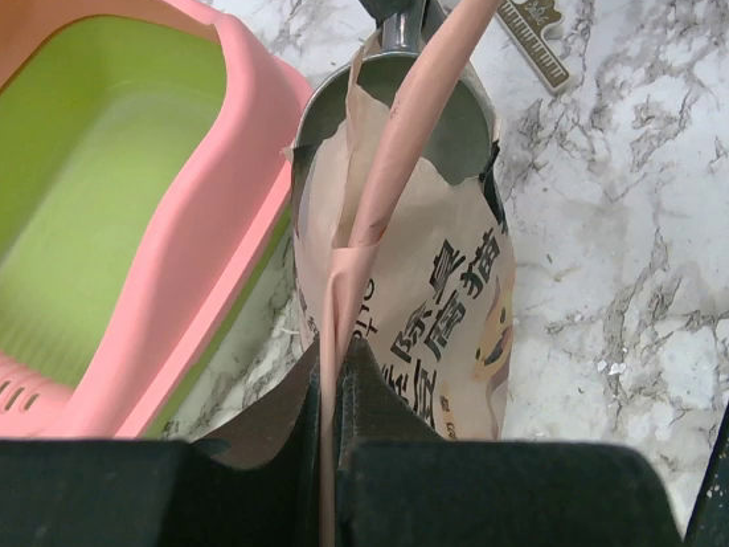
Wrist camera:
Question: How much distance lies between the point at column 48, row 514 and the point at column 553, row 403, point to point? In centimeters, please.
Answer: 38

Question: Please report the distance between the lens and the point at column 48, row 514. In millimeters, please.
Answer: 30

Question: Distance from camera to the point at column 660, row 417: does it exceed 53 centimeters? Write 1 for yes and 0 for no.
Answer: 0

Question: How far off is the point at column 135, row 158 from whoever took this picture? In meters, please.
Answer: 0.48

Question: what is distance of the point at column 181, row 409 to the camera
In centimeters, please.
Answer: 40

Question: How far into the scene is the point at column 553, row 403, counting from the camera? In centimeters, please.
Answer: 37

